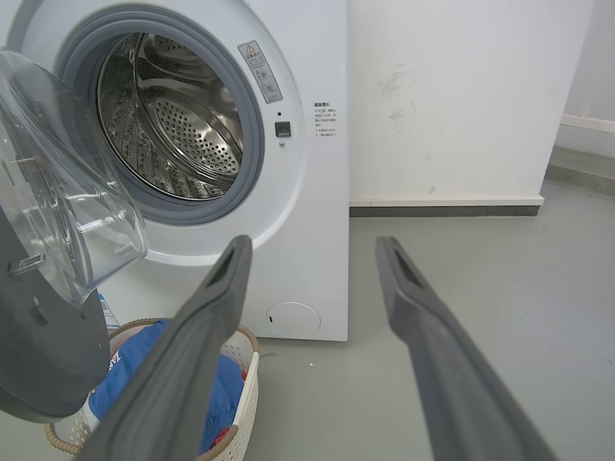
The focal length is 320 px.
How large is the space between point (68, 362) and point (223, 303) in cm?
24.6

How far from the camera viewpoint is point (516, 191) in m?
1.092

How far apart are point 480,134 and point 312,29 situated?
83.4 cm

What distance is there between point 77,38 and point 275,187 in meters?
0.356

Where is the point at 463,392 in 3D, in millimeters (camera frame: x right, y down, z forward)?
(30, 31, 61)

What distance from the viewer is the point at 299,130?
0.468 metres

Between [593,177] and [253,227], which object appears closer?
[253,227]

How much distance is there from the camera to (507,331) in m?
0.720

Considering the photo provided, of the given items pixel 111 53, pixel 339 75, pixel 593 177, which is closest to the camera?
pixel 339 75

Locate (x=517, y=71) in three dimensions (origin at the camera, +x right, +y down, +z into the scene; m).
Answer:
(0.620, -0.471, 0.908)

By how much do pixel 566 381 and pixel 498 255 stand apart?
42.2 cm

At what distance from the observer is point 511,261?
0.932 metres

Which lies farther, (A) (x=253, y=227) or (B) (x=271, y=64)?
(A) (x=253, y=227)

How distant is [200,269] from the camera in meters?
0.610

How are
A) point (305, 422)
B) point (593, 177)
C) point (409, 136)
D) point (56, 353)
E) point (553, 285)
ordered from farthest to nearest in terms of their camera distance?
point (593, 177) > point (409, 136) > point (553, 285) > point (305, 422) > point (56, 353)

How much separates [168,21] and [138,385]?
1.606 ft

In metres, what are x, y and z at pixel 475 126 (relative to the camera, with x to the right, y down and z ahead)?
(0.534, -0.333, 0.995)

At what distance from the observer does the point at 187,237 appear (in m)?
0.602

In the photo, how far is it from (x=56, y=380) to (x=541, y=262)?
3.637ft

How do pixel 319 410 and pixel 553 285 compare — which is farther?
pixel 553 285

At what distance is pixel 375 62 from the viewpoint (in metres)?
0.928

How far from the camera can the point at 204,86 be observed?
0.821m

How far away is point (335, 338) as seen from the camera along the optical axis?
689mm
